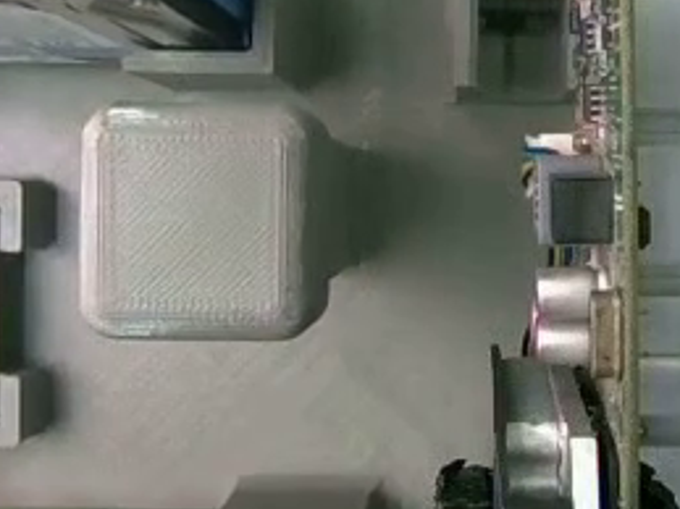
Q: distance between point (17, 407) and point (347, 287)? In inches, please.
They're about 3.3 inches apart.
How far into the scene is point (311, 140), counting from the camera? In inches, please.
Around 5.1 inches.
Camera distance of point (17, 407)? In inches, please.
Looks like 10.5 inches.
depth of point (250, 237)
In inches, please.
5.0 inches.
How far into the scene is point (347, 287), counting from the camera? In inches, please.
10.5 inches from the camera.
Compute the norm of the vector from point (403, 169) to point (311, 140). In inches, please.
The distance is about 5.4 inches.
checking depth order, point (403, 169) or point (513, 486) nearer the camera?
Point (513, 486), by the look of it.
